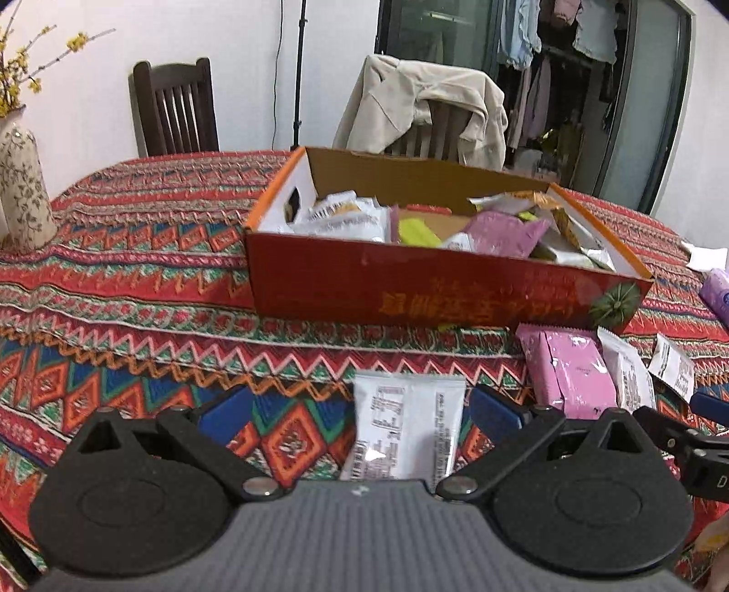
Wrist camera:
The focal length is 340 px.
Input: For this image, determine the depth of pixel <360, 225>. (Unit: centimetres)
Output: 23.8 centimetres
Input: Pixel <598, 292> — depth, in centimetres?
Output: 21.9 centimetres
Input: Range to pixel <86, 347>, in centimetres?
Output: 19.2 centimetres
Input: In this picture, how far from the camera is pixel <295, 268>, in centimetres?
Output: 21.0 centimetres
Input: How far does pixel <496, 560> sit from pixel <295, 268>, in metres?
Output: 0.193 metres
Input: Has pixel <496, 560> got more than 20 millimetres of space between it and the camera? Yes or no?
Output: yes
